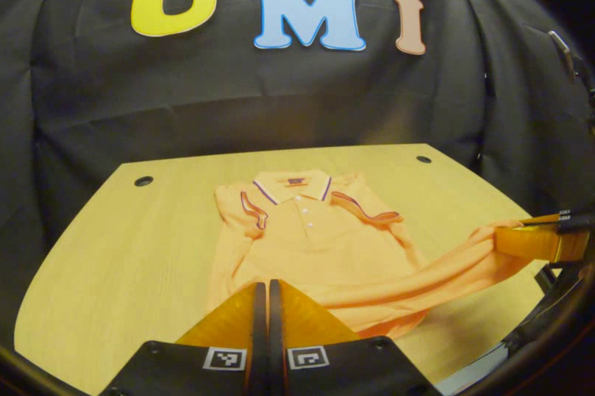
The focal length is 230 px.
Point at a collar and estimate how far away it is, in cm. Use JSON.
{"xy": [273, 184], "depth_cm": 55.7}
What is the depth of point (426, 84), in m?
0.686
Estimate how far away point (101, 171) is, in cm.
78.5
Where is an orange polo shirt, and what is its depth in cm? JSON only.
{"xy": [312, 234], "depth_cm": 40.4}
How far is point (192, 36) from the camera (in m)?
0.585
